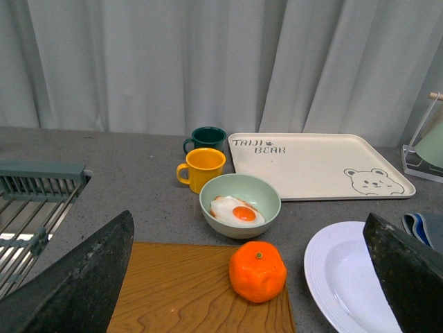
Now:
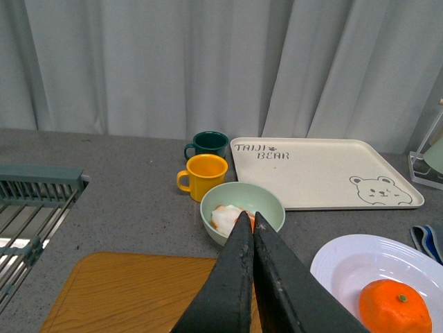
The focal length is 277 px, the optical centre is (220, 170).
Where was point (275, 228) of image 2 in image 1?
[271, 217]
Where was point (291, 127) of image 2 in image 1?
[287, 123]
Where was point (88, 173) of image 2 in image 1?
[91, 168]
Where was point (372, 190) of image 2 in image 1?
[366, 181]
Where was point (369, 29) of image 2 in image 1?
[361, 26]
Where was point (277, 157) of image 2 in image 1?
[273, 151]
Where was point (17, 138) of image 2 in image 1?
[20, 136]
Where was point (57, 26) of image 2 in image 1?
[58, 26]
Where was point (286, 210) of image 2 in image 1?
[283, 200]
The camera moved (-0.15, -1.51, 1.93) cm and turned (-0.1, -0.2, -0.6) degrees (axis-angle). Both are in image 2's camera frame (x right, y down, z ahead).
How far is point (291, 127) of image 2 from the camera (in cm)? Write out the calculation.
In image 1: (287, 123)
Lens distortion: small
Corrected for the turn = (287, 123) rotated by (0.1, 0.2, 0.6) degrees = (289, 123)
Parallax in y = 123 - 127 = -4 px, too small to triangulate
Depth by eye ≈ 71.5 cm
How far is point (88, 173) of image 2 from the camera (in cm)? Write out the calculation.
In image 1: (91, 168)
Lens distortion: small
Corrected for the turn = (91, 168) rotated by (0.1, 0.2, 0.6) degrees = (92, 166)
Parallax in y = 166 - 173 = -7 px, too small to triangulate
Depth by eye ≈ 58.7 cm
